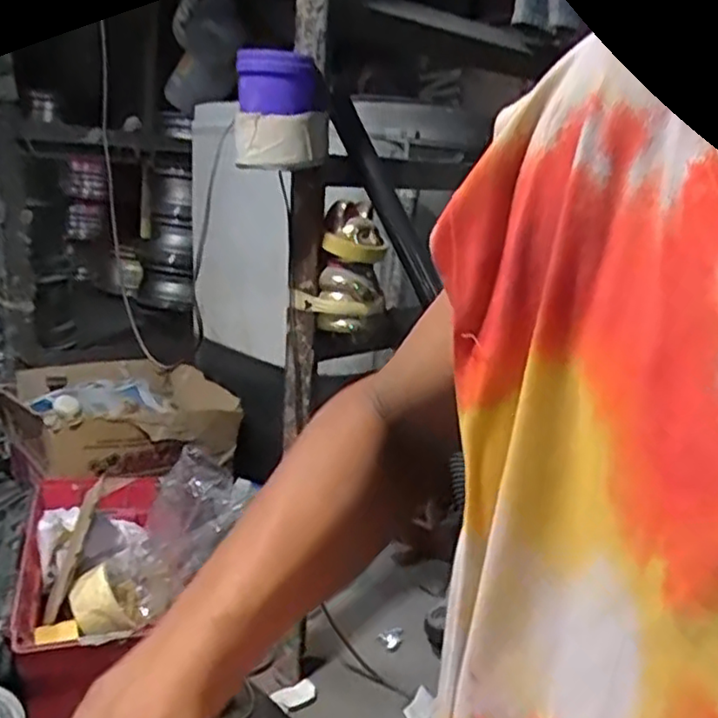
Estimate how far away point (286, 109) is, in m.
0.668
